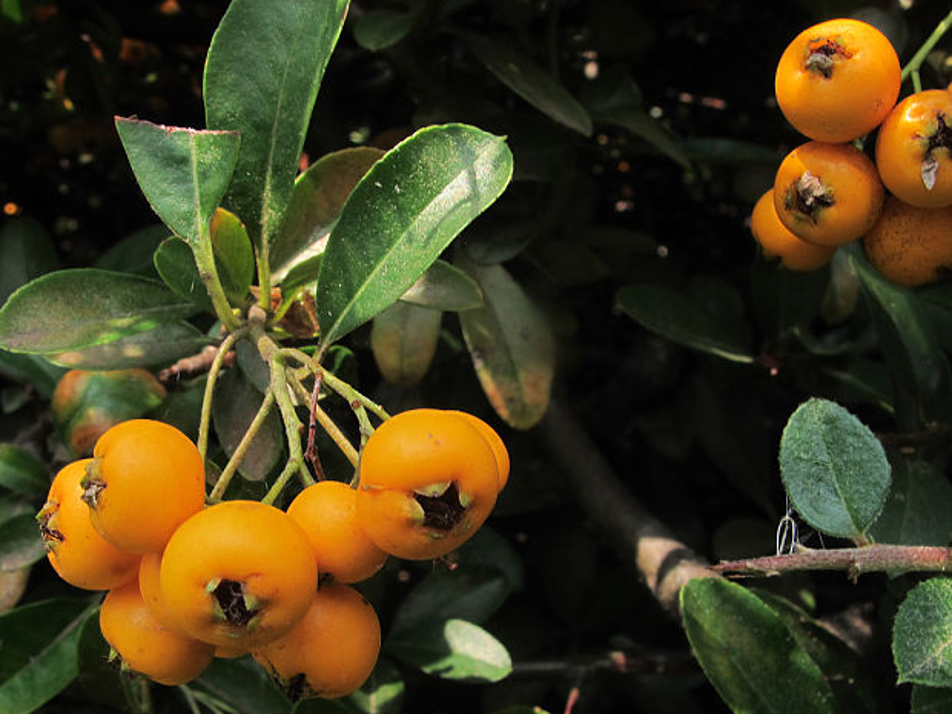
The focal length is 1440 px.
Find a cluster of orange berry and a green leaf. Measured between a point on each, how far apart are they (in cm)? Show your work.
Cluster of orange berry: at (263, 547), depth ≈ 6.6 cm
Green leaf: at (406, 220), depth ≈ 7.9 cm
Difference across the image ≈ 1.7 cm
Depth difference = 7.9 − 6.6 = 1.3 cm
Total distance = √(difference across the image² + depth difference²) = √(1.7² + 1.3²) = 2.1 cm
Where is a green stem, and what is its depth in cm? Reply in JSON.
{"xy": [211, 389], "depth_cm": 7.6}
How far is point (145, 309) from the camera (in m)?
0.085
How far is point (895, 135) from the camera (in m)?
0.079
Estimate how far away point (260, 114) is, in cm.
8.5
